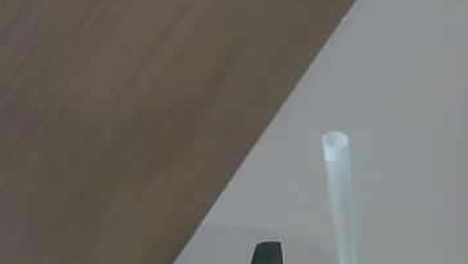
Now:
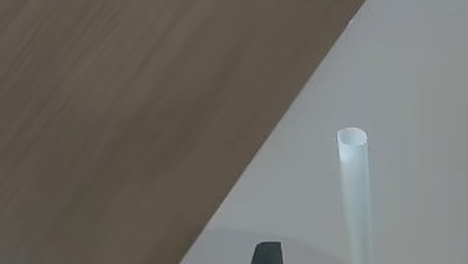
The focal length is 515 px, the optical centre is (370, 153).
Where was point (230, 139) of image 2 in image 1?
[224, 137]
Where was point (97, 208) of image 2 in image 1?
[96, 205]
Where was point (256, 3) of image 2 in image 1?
[249, 5]
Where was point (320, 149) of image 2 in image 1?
[313, 146]
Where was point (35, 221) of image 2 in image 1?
[37, 218]
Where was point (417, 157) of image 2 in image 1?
[408, 153]
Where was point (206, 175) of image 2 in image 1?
[202, 173]
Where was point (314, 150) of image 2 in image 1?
[308, 148]
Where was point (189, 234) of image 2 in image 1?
[186, 230]
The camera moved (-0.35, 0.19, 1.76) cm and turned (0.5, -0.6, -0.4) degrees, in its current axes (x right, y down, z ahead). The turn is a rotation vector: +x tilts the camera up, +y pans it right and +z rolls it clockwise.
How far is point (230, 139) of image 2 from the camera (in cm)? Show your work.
Same point in image 1: (224, 137)
Lens distortion: small
With the camera's turn undone = (224, 137) rotated by (-0.5, 0.6, 0.4) degrees = (230, 141)
Parallax in y = 141 - 139 = 2 px, too small to triangulate
Estimated depth: about 66.5 cm
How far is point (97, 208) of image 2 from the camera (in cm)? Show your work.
Same point in image 1: (96, 205)
Lens distortion: small
With the camera's turn undone = (96, 205) rotated by (-0.5, 0.6, 0.4) degrees = (102, 207)
Parallax in x = 102 - 97 = 5 px, too small to triangulate
Estimated depth: about 51.0 cm
